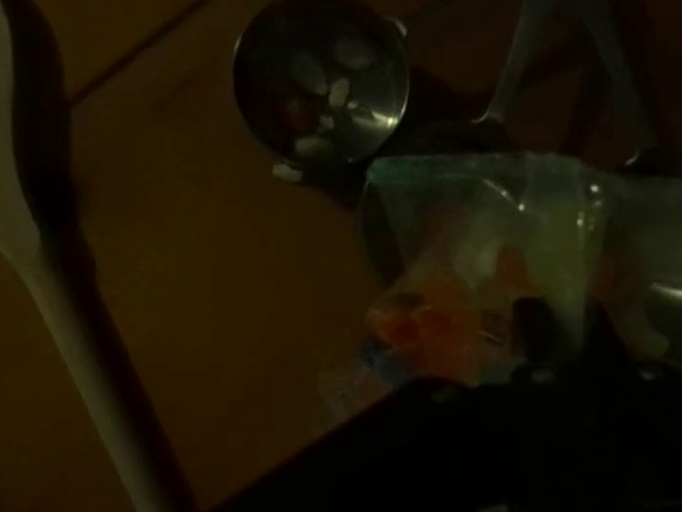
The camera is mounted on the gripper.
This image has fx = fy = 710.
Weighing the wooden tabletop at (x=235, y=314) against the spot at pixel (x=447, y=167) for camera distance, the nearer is the spot at pixel (x=447, y=167).
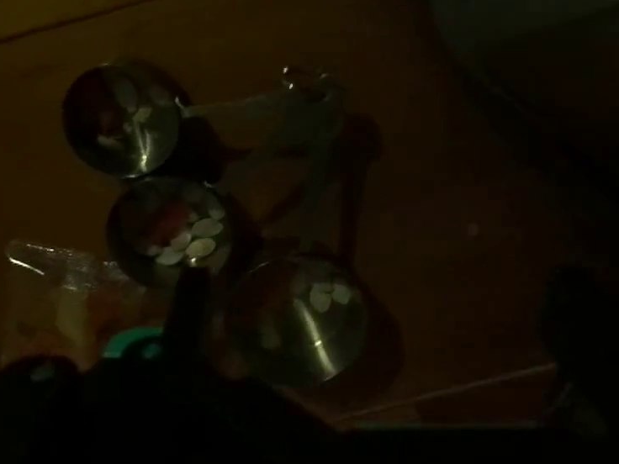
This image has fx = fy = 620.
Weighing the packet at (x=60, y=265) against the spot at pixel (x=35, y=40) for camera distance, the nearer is the spot at pixel (x=35, y=40).
